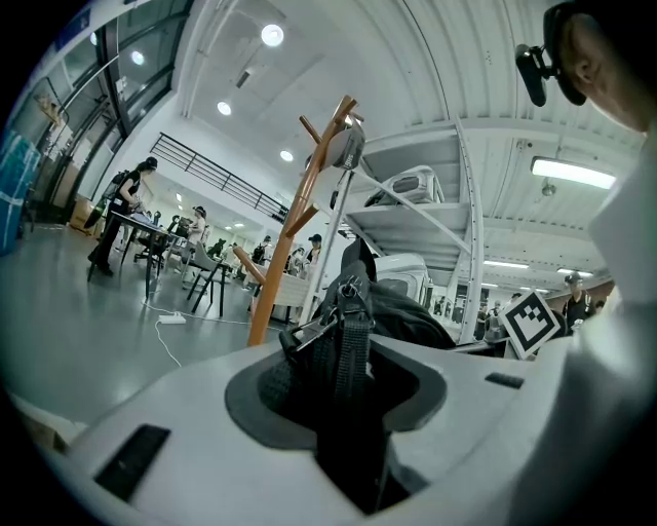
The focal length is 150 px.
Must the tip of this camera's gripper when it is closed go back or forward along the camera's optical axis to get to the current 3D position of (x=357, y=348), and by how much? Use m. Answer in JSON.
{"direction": "back", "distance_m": 0.029}

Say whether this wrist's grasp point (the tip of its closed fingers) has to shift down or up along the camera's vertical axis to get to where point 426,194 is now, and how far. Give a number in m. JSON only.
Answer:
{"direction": "up", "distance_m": 0.297}

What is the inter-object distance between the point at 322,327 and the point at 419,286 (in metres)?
0.507

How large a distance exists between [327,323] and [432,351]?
64mm

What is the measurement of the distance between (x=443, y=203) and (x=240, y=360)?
66.6cm

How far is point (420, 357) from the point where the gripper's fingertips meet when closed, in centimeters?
5.9

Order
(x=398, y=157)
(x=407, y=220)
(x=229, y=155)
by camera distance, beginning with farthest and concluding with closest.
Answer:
(x=229, y=155), (x=398, y=157), (x=407, y=220)

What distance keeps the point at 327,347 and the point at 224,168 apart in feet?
20.380

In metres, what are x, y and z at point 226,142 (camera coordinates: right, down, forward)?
(-3.524, -3.957, 3.898)

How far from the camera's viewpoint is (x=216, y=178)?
4089 millimetres

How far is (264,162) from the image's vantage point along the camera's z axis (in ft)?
17.068

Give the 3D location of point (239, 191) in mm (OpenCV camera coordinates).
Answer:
(-3241, -2412, 4807)

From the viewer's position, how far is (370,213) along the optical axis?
2.267ft

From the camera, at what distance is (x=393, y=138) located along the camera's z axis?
67.8 centimetres

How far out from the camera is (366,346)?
8.2 cm

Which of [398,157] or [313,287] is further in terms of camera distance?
[398,157]

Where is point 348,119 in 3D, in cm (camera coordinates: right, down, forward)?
(5.4, -42.4, 37.5)

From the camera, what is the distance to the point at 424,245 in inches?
34.05

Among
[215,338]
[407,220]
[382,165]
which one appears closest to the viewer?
[407,220]

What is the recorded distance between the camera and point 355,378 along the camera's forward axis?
75mm

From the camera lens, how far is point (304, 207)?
335mm

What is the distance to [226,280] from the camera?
161.6 cm

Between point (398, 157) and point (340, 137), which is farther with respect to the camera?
point (398, 157)

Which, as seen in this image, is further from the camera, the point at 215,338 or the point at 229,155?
the point at 229,155

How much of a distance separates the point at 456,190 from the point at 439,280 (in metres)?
1.052

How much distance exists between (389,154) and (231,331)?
2.013 metres

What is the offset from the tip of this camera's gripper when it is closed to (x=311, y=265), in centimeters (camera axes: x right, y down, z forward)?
(-31.1, 4.9, 233.4)
